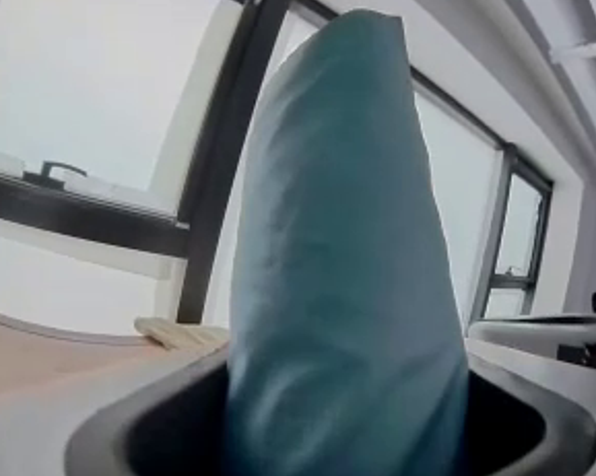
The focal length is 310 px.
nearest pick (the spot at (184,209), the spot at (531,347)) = spot at (531,347)
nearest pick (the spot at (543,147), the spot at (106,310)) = spot at (106,310)
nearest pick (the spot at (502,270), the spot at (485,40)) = spot at (485,40)
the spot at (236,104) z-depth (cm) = 84
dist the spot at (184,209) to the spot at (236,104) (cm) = 33
